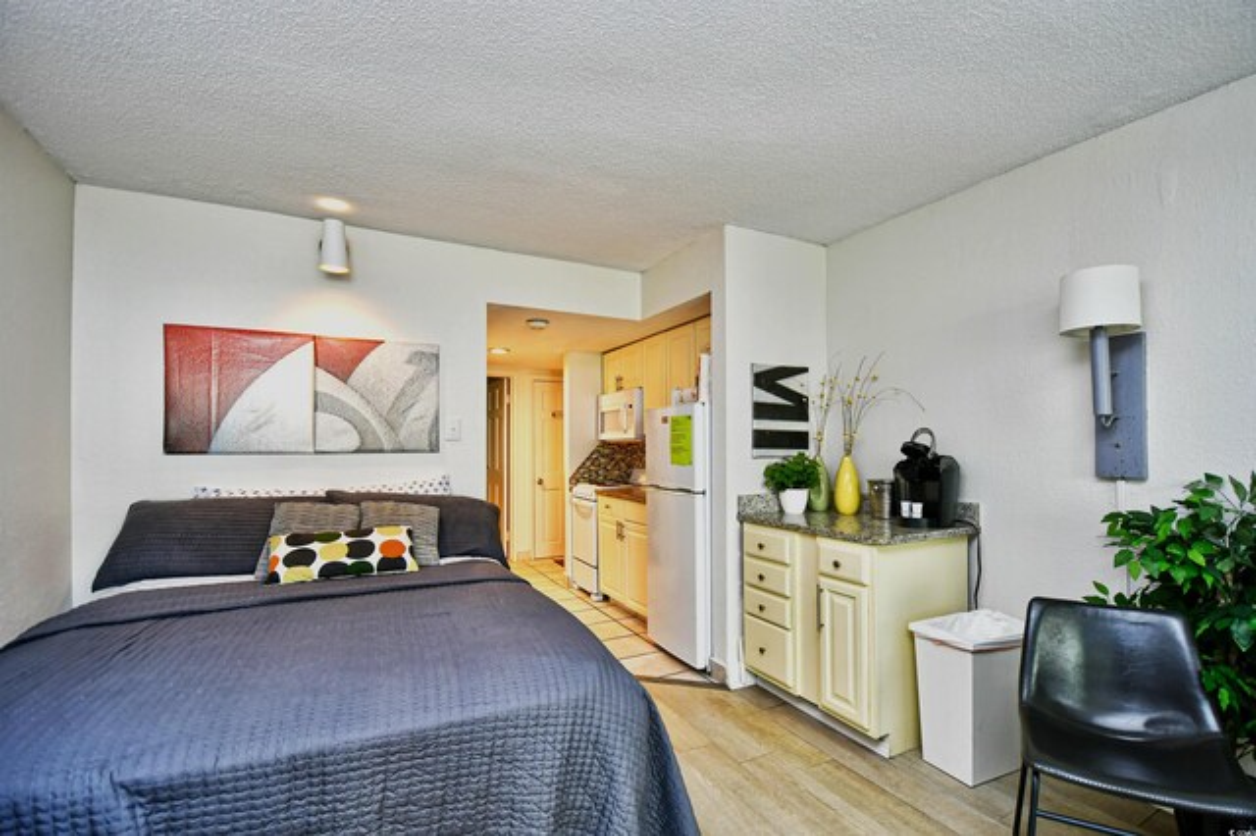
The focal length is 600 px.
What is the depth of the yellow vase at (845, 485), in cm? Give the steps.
Edge pixels: (847, 454), (847, 516)
Actual span ≈ 32.8 cm
Span in pixels = 516 - 454 = 62 px
Distance from the camera = focal length · actual span / span in pixels = 600 · 32.8 / 62 = 317.4 cm
